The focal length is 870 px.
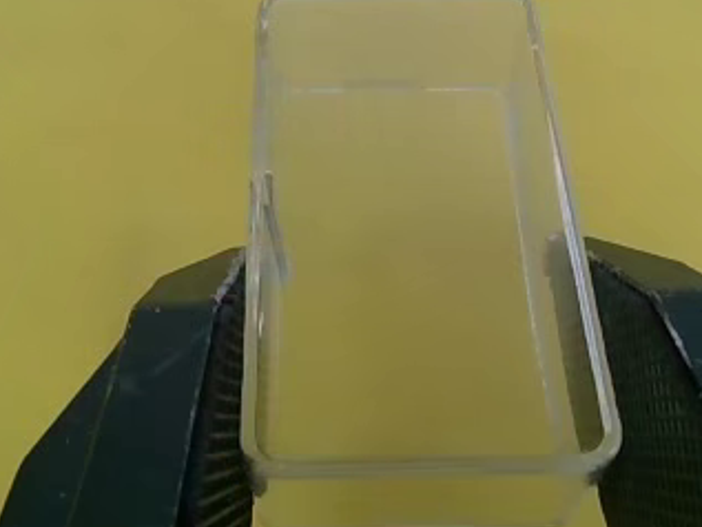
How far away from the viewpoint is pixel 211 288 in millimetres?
80

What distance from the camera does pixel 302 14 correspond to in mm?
105

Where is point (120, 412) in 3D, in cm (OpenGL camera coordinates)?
(-1.8, -1.1, -6.7)

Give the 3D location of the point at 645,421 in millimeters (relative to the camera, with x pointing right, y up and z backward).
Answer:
(25, -13, -76)

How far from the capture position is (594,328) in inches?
3.25

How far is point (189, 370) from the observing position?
70 millimetres

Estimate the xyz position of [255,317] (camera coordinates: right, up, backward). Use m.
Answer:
(-0.009, -0.005, -0.084)

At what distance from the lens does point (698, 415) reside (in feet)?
0.215

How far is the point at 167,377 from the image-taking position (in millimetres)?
69

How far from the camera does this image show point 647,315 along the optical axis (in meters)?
0.076

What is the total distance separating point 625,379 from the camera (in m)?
0.080

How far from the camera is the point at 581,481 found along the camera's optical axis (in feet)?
0.258
